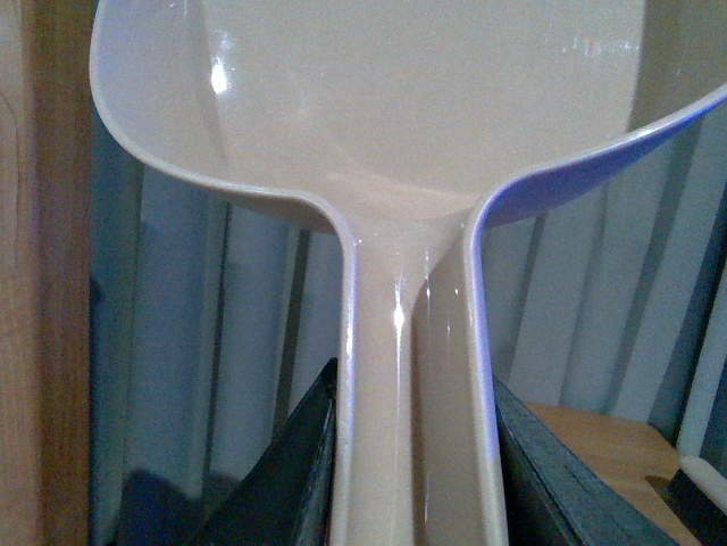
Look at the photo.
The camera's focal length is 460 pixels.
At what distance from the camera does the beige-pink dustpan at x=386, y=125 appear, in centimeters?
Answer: Around 18.2 cm.
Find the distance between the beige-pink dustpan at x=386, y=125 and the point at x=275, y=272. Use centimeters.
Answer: Around 58.8 cm.
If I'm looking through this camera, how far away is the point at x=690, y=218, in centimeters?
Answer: Around 69.3 cm.
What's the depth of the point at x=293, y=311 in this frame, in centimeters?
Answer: Around 77.7 cm.
